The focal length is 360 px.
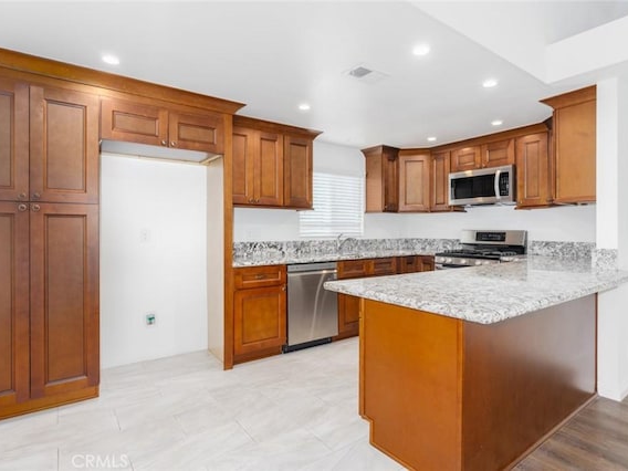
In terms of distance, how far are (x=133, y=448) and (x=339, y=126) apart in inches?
131

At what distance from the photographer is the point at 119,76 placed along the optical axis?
8.67ft

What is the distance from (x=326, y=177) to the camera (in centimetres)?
476

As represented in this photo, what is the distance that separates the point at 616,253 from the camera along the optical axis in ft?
8.43

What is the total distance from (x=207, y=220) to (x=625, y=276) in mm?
3416

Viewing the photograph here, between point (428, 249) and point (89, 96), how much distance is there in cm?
442

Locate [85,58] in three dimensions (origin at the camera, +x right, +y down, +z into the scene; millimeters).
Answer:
(-1493, -1160, 2365)

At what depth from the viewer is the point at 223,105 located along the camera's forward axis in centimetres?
316

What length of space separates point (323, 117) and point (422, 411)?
282 centimetres

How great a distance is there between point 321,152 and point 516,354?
3.43 meters

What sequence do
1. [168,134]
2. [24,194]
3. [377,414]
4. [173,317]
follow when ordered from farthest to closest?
[173,317] → [168,134] → [24,194] → [377,414]

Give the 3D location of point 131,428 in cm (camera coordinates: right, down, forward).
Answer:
(-114, 120, 225)

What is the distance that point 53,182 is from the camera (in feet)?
8.13

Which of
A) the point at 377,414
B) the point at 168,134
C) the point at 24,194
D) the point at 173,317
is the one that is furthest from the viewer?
the point at 173,317

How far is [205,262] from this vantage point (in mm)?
3765

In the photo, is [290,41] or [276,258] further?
[276,258]

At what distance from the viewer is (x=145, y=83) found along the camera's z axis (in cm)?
276

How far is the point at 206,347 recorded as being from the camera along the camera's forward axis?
378 centimetres

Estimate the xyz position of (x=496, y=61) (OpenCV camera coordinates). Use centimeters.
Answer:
(123, -117, 242)

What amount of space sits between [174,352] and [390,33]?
332 cm

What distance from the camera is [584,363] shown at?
8.22ft

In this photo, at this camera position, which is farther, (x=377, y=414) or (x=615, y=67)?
(x=615, y=67)

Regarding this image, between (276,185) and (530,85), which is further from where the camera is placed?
(276,185)
